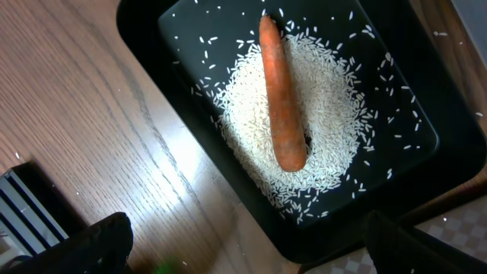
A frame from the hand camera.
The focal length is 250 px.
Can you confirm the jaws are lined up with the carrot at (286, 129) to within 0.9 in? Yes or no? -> no
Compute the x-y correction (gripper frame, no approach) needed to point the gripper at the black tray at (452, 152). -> 7.2 in right, 1.4 in down
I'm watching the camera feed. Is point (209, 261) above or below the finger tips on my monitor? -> below
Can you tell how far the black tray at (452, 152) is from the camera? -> 8.5 in
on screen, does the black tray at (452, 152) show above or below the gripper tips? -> above
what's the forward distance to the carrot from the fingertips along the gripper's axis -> 4.8 in
